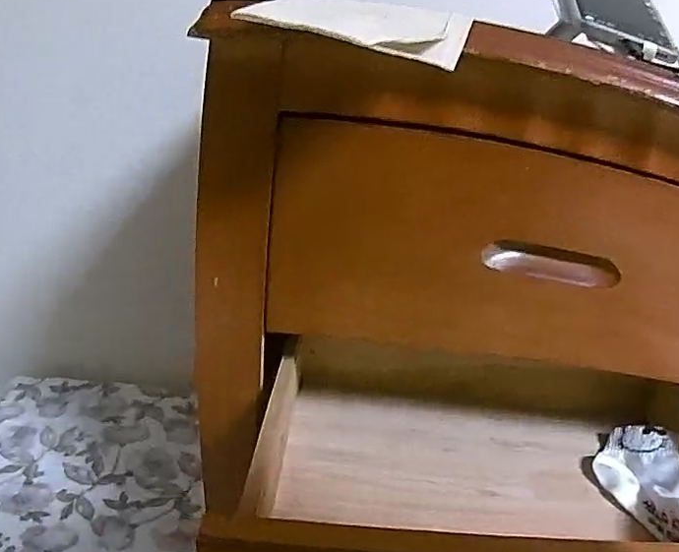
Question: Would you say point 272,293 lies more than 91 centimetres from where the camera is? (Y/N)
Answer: N

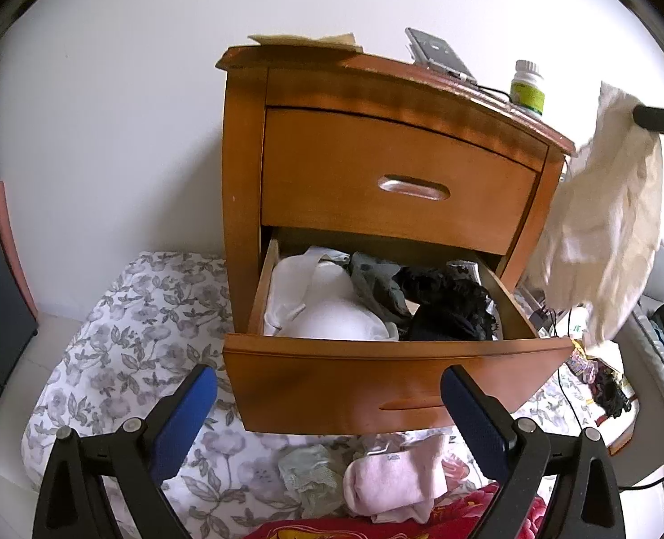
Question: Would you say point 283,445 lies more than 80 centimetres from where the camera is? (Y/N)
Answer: N

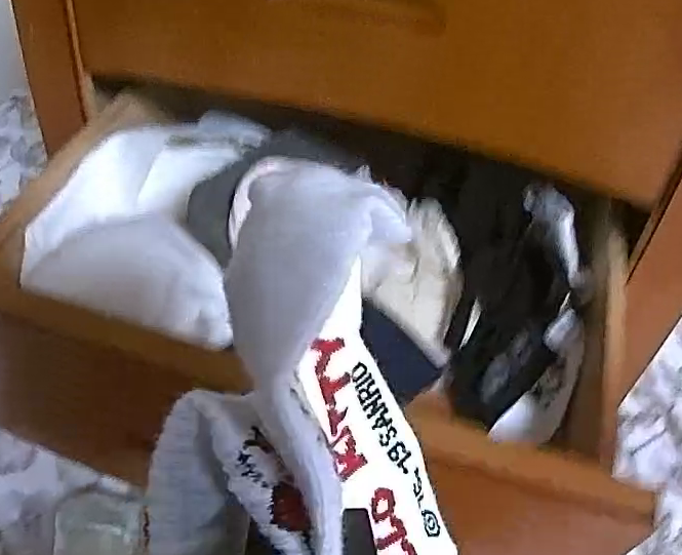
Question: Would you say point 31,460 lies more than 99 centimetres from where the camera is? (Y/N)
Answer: N

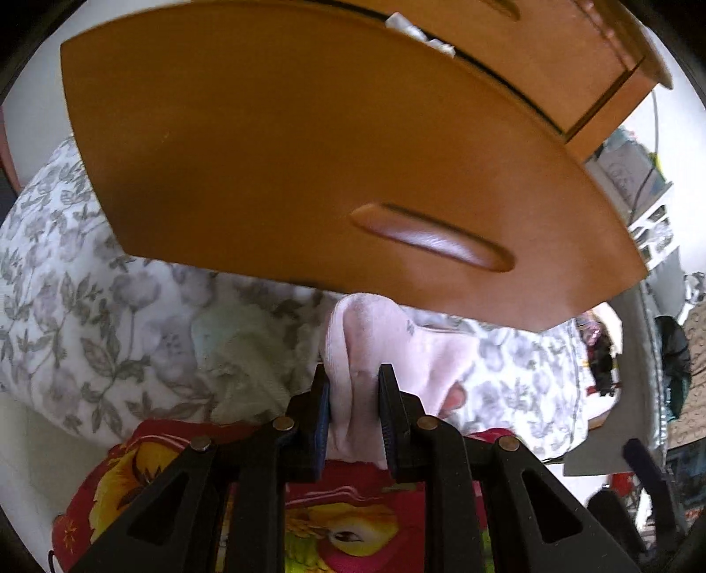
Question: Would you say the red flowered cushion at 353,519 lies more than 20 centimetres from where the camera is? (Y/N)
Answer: N

